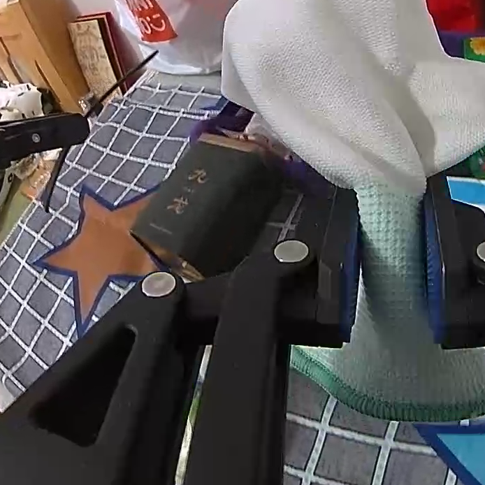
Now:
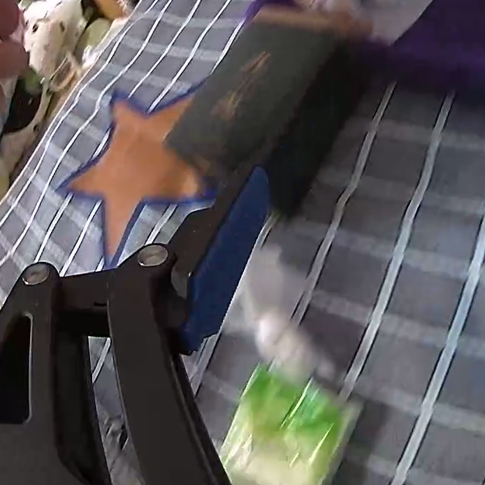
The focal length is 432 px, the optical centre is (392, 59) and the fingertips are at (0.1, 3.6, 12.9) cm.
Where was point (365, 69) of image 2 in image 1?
[283, 180]
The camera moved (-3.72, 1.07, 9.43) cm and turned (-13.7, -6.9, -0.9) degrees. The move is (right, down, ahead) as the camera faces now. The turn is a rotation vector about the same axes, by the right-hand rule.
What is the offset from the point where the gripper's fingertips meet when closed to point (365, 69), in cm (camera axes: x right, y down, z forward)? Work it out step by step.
In image 1: (283, 180)
Lens distortion: too large to triangulate
Depth by eye ≈ 29.8 cm
Right of the camera = (x - centre x) × depth / focal length = (365 - 392) × 29.8 / 432 = -1.9 cm
Down from the camera = (y - centre y) × depth / focal length = (69 - 59) × 29.8 / 432 = 0.7 cm
From the fingertips = (right, down, depth) - fingertips = (-1.9, 0.7, 29.8) - (0.1, 3.6, 12.9) = (-2.0, -2.9, 16.9) cm
Is that point where the fingertips would close? no
